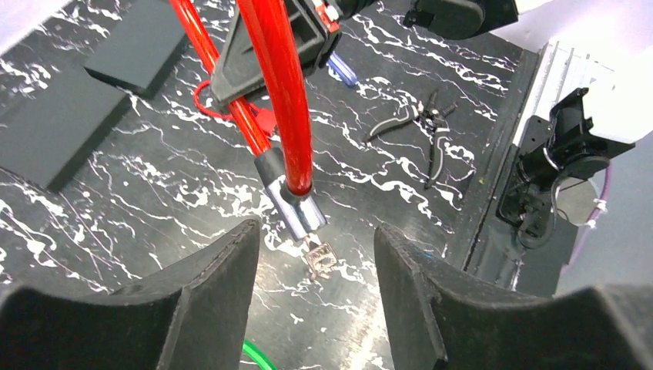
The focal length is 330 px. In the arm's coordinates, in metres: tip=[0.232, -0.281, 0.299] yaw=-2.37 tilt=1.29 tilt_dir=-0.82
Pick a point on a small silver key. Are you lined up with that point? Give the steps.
Small silver key: pixel (319, 258)
Spot straight below the gripper: (294, 294)
Offset right in the picture ~ 0.031 m
Offset up in the picture ~ 0.043 m
Picture right, in the arm's axes = (cos(yaw), sin(yaw)) = (cos(-2.37), sin(-2.37)) = (-0.717, -0.697)
Picture up, in the arm's axes = (-sin(yaw), cos(yaw)) = (0.697, -0.717)
Move = offset right * picture right + offset up * picture up = 0.031 * (-0.717, -0.697) + 0.043 * (0.697, -0.717) = (0.008, -0.052) m
Target = tip + move = (0.232, -0.281) + (0.008, -0.052) = (0.240, -0.333) m
Length of the move = sqrt(0.008**2 + (-0.052)**2) = 0.053 m
Lined up (within 0.02 m)? 0.053 >= 0.02, so no
